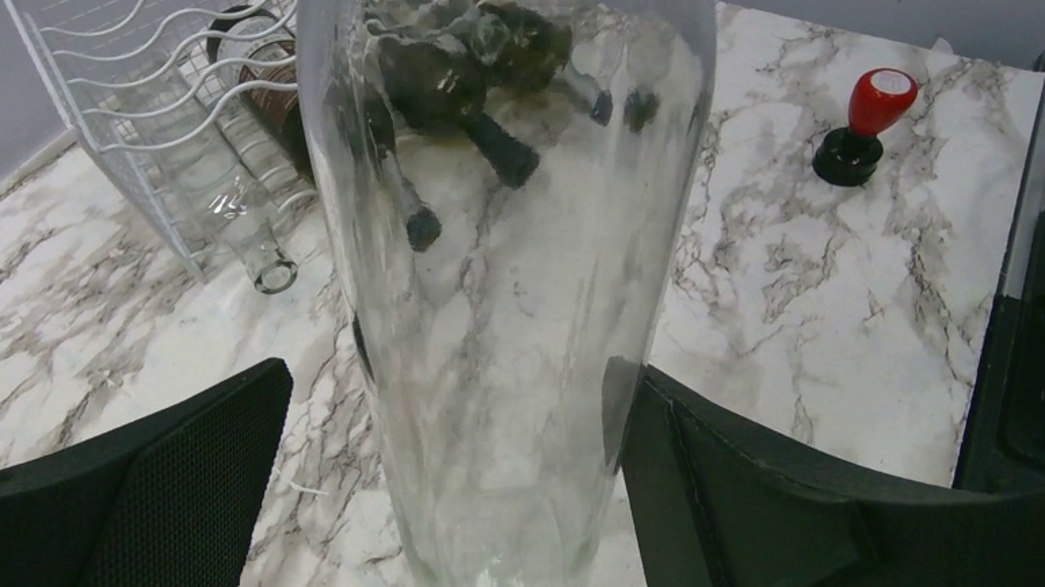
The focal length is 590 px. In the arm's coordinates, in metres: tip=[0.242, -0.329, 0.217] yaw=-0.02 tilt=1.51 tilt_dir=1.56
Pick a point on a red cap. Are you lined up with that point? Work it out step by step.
Red cap: pixel (883, 96)
Where the gripper would land if lowered vertically: (496, 556)
Offset right in the picture ≈ 0.259 m
Offset up in the picture ≈ 0.246 m
Picture right, in the arm's axes = (cos(yaw), sin(yaw)) = (cos(-0.02), sin(-0.02)) = (1.000, -0.020)
Picture up, in the arm's axes = (-sin(yaw), cos(yaw)) = (0.020, 1.000)
Move = offset right × picture right + offset up × picture up = 0.259 × (1.000, -0.020) + 0.246 × (0.020, 1.000) = (0.264, 0.241) m
Goal = tip + move = (0.242, -0.329) + (0.264, 0.241) = (0.506, -0.088) m
Length of the move = √(0.264² + 0.241²) = 0.357 m
Lined up (within 0.02 m)? 0.357 ≥ 0.02, so no
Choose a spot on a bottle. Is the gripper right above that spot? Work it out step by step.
Bottle: pixel (273, 106)
Where the gripper would land if lowered vertically: (496, 556)
Offset right in the picture ≈ -0.149 m
Offset up in the picture ≈ 0.292 m
Picture right, in the arm's axes = (cos(yaw), sin(yaw)) = (cos(-0.02), sin(-0.02)) = (1.000, -0.020)
Picture up, in the arm's axes = (-sin(yaw), cos(yaw)) = (0.020, 1.000)
Move = offset right × picture right + offset up × picture up = -0.149 × (1.000, -0.020) + 0.292 × (0.020, 1.000) = (-0.143, 0.295) m
Goal = tip + move = (0.242, -0.329) + (-0.143, 0.295) = (0.099, -0.034) m
Length of the move = √((-0.143)² + 0.295²) = 0.328 m
Lined up (within 0.02 m)? 0.328 ≥ 0.02, so no
